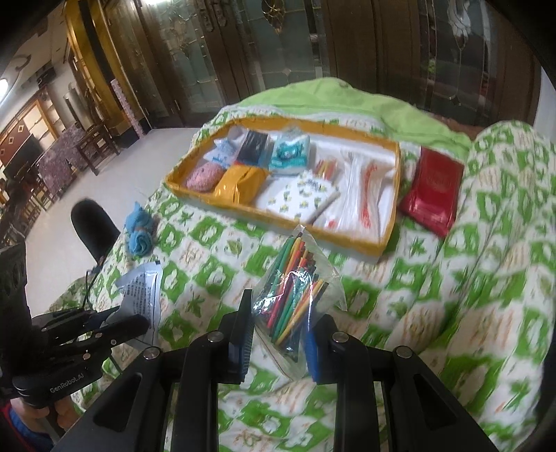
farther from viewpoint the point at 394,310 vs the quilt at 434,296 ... The point at 394,310.
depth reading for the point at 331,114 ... 30.8 cm.
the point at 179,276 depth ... 23.1 cm.
